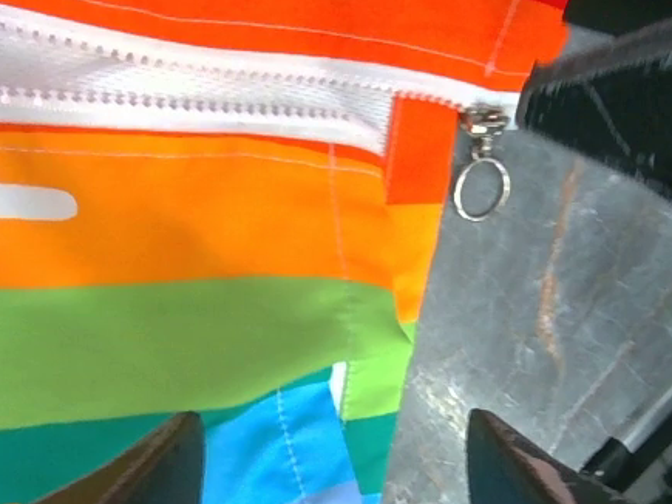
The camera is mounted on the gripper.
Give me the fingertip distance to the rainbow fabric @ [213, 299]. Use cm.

It measures 5.2cm.

